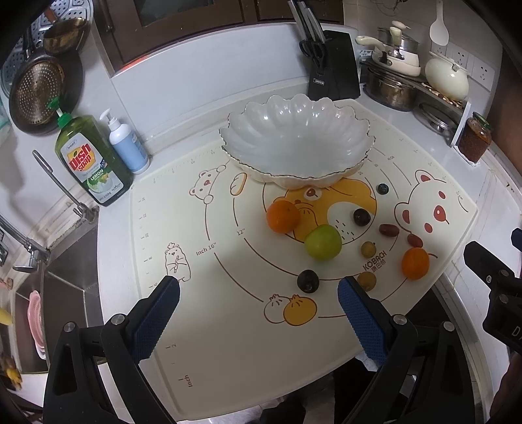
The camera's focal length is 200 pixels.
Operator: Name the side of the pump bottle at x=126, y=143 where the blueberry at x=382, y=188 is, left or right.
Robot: right
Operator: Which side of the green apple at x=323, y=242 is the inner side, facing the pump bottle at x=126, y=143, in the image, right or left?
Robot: left
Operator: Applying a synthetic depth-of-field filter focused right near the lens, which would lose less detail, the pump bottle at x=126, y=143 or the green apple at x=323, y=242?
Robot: the green apple
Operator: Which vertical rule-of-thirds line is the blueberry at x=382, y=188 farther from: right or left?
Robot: left
